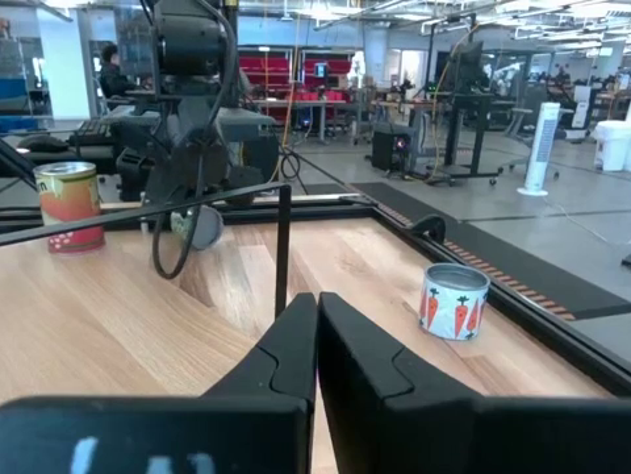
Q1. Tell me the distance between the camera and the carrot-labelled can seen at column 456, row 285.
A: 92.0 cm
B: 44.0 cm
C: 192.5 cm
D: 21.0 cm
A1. B

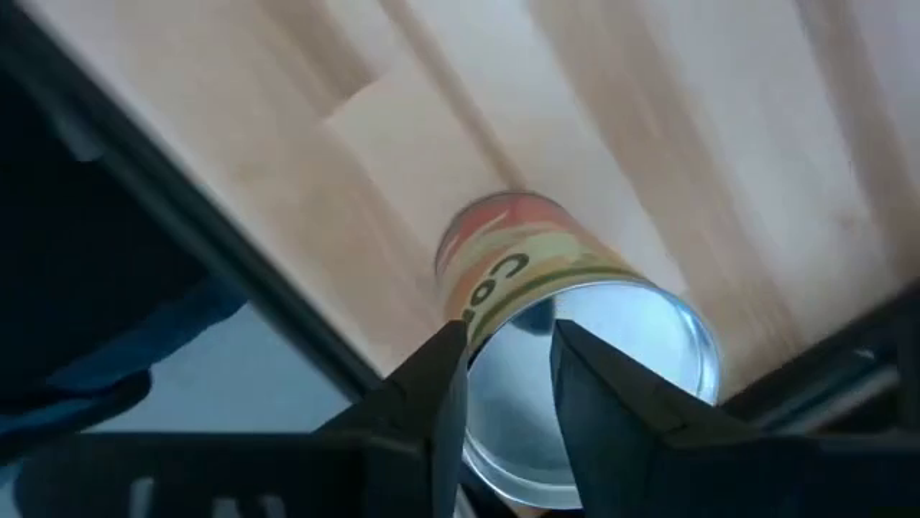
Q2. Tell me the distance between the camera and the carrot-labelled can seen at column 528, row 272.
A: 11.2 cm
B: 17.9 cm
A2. A

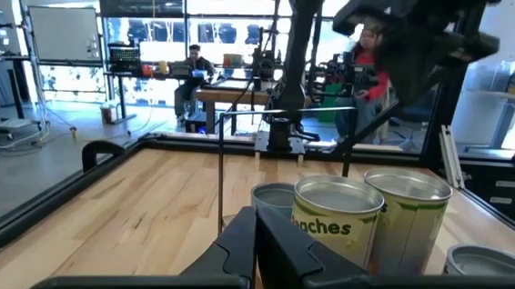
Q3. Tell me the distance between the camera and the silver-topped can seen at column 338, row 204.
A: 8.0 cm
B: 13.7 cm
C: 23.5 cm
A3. C

